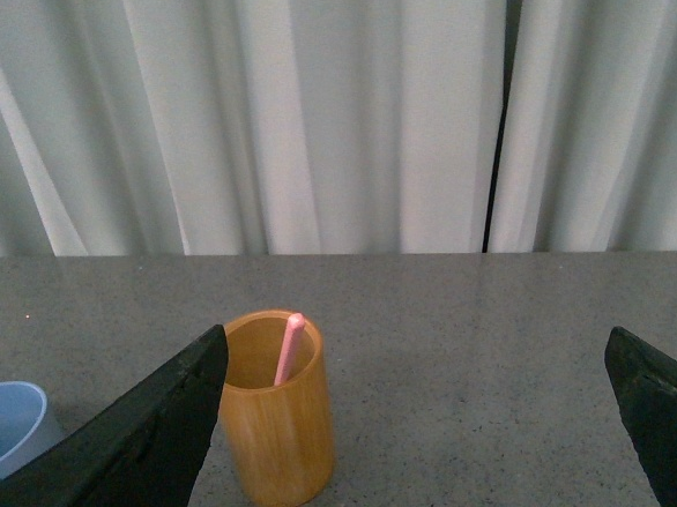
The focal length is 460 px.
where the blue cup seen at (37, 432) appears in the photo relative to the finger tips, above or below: below
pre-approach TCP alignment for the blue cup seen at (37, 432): 22.1 centimetres left, 18.5 centimetres down
